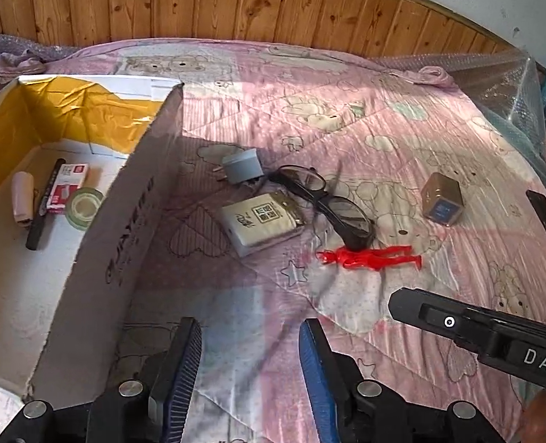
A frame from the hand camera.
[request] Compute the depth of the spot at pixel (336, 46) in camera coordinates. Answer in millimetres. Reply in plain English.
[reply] Relative to the camera, the spot at pixel (336, 46) sits at a depth of 705 mm.
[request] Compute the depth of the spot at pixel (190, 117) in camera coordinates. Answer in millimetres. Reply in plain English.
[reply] Relative to the camera, the spot at pixel (190, 117) sits at a depth of 466 mm.
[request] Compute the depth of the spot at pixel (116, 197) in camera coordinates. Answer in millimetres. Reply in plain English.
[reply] Relative to the camera, the spot at pixel (116, 197) sits at a depth of 202 mm.
